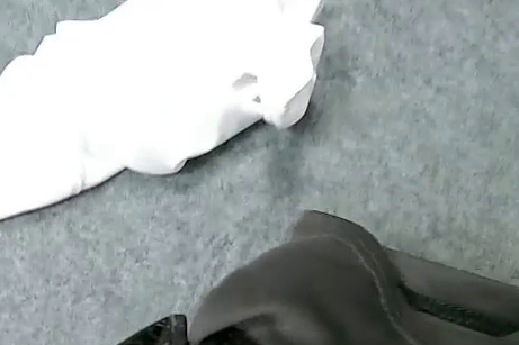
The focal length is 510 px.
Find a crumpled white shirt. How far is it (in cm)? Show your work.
Pixel: (133, 89)
Opposite edges: (93, 20), (155, 173)
Span in the image = sqrt((155 - 93)**2 + (173 - 20)**2) = 165 px
Real span ~ 10.4 cm
Distance from the camera = focal length * real span / span in the image = 510 * 10.4 / 165 = 32.1 cm
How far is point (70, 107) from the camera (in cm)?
31.5
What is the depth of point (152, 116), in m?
0.306
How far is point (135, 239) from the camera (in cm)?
32.3
